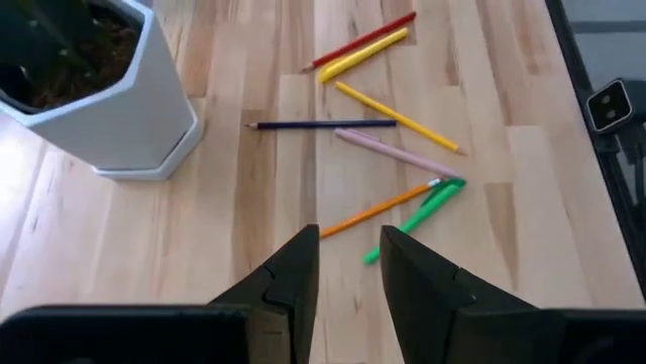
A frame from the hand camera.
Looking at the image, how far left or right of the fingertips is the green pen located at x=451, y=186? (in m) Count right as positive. 0.124
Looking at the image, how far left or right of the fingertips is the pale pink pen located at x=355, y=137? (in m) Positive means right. 0.024
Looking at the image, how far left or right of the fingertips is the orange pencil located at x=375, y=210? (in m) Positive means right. 0.043
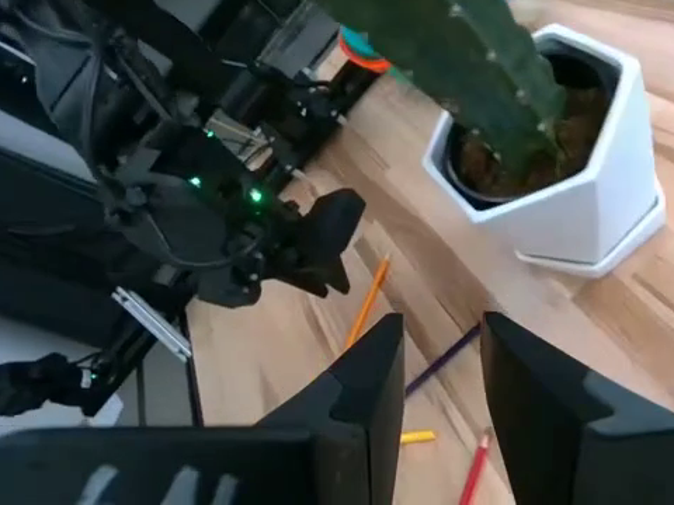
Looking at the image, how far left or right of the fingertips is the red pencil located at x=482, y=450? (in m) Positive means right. 0.051
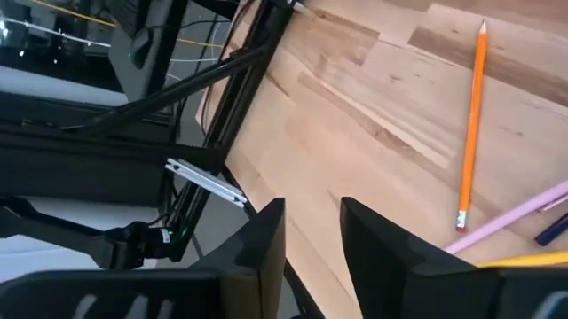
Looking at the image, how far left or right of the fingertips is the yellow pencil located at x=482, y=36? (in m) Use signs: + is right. 0.162
